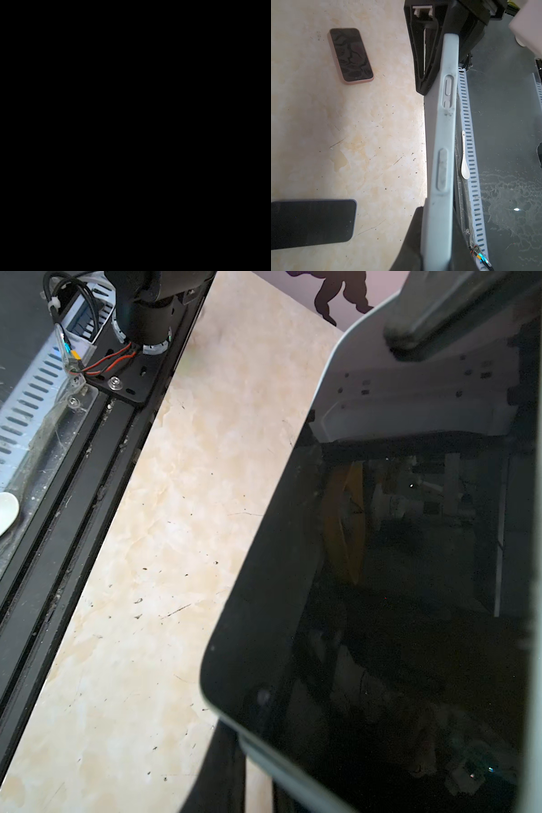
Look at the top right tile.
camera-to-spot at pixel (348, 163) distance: 36.1 centimeters
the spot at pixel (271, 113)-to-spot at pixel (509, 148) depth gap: 7.9 centimeters
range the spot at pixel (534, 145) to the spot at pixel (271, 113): 72.5 centimeters
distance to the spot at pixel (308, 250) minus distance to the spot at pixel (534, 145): -13.9 centimeters
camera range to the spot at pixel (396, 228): 34.8 centimeters
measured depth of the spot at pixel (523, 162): 43.7 centimeters
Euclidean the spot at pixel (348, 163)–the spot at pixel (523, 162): 50.8 centimeters
